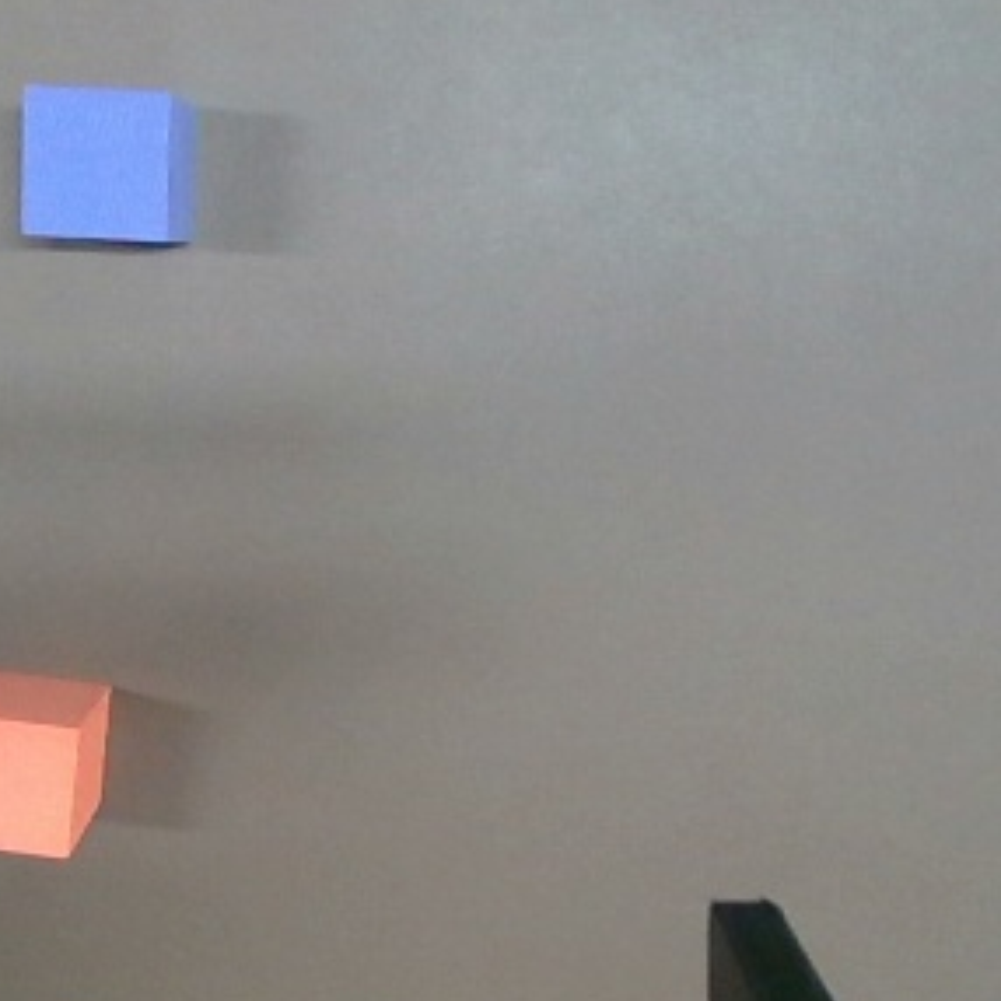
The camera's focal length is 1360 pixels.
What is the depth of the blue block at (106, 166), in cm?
53.9
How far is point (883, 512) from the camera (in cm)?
61.9
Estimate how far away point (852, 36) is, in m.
0.589
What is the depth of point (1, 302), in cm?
61.4
